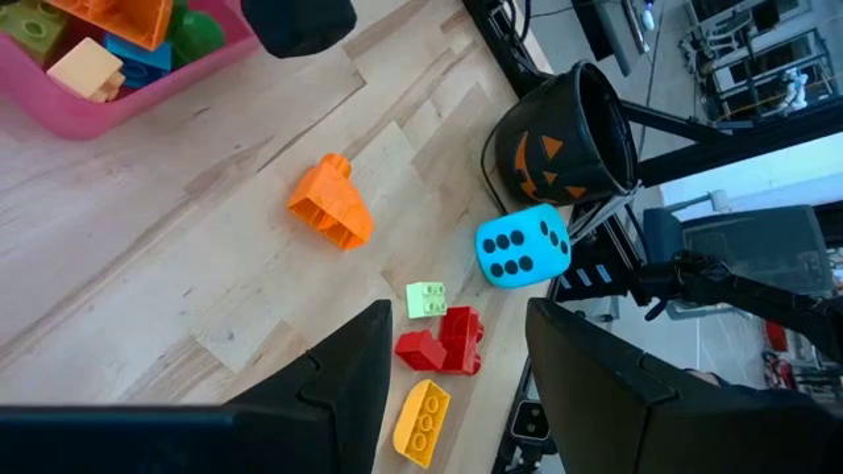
### does the tool need to go right to center on the black bucket at (560, 132)
Return a boolean.
true

### What is the vertical displacement of the black bucket at (560, 132) from the gripper axis in the tool frame? Answer in a sentence.
The up/down offset of the black bucket at (560, 132) from the tool axis, in the end effector's frame, is 6 millimeters up.

### In the approach direction, what's the distance between the fingertips and the black bucket at (560, 132)? Answer in a sentence.
The forward distance from the fingertips along the gripper's axis to the black bucket at (560, 132) is 402 millimeters.

